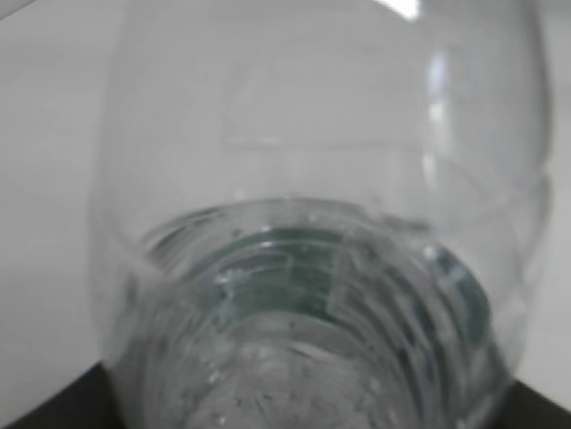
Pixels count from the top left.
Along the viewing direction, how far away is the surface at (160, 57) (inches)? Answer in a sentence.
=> From where the picture was taken, the surface at (160, 57) is about 15.3 in away.
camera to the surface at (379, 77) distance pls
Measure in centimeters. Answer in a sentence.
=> The surface at (379, 77) sits 37.6 cm from the camera.
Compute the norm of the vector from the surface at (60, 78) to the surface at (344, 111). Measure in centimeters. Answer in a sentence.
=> The Euclidean distance from the surface at (60, 78) to the surface at (344, 111) measures 22.6 cm.
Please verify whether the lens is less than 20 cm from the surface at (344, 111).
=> No.
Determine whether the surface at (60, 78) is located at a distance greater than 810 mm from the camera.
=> No.
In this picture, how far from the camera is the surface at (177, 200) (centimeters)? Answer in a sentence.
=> The range from the camera to the surface at (177, 200) is 25.4 cm.
